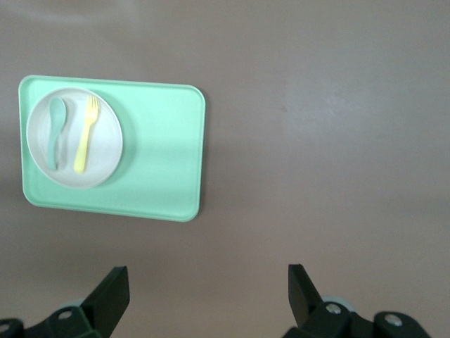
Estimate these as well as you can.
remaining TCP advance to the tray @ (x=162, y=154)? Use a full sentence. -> The approach depth from the fingertips to the tray @ (x=162, y=154) is about 0.387 meters.
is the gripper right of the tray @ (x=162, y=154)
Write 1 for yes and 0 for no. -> 1
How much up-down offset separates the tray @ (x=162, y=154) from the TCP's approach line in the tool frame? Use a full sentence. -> On the wrist cam picture, the tray @ (x=162, y=154) is away from where the fingers aim, vertically, by 0.046 meters up.
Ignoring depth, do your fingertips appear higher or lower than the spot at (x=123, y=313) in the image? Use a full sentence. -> In the image, the fingertips appear higher than the spot at (x=123, y=313).
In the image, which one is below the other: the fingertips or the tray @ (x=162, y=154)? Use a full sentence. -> In the image, the fingertips are below the tray @ (x=162, y=154).
